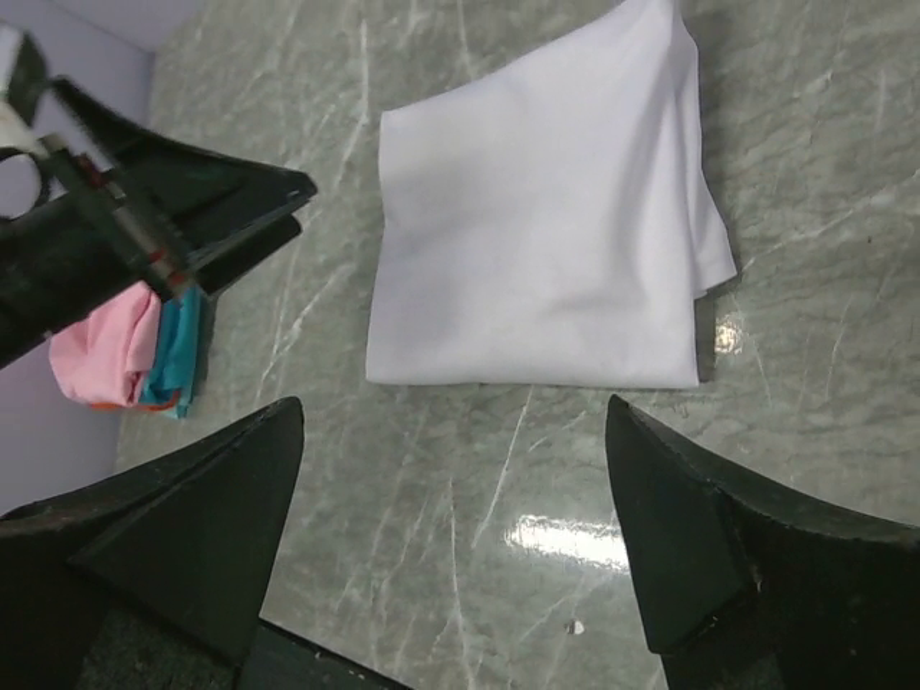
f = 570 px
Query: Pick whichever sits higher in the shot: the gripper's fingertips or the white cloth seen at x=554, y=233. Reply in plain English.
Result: In the shot, the white cloth seen at x=554, y=233 appears higher than the gripper's fingertips.
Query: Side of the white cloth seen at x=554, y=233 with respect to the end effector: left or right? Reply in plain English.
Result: Right, as far as I can tell.
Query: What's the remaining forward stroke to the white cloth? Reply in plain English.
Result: 6.6 in forward.
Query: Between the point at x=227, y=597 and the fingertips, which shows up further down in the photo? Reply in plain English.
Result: In the photo, the point at x=227, y=597 appears further down.
